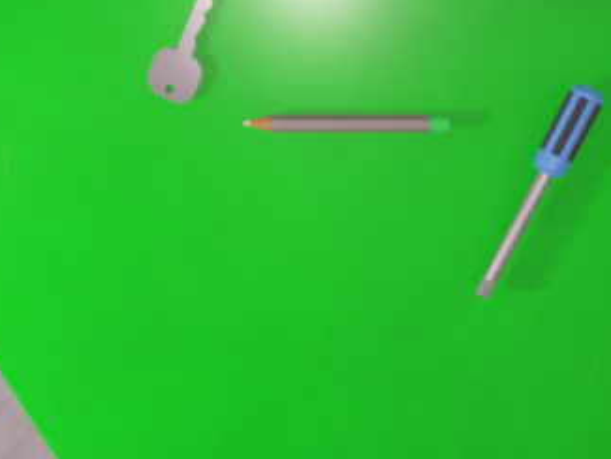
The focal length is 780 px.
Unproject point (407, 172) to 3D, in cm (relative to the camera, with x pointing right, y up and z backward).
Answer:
(5.2, 2.9, -39.0)

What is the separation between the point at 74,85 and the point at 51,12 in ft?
0.11

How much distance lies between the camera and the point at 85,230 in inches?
15.94

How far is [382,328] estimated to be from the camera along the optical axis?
1.360ft

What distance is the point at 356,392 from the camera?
42.6 centimetres

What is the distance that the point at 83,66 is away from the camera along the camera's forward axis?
0.38 m

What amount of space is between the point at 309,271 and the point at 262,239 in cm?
3.0

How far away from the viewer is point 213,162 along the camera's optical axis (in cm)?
39.2

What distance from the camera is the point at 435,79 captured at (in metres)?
0.38

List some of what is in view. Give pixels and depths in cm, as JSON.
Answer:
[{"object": "screwdriver", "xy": [549, 166], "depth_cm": 36.9}, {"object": "key", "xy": [181, 61], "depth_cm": 37.5}, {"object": "pencil", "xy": [352, 123], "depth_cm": 37.6}]

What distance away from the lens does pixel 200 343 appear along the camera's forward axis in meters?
0.42

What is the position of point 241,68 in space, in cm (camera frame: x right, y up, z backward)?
(-3.0, 7.7, -37.9)

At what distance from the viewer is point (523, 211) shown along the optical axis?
0.38 meters
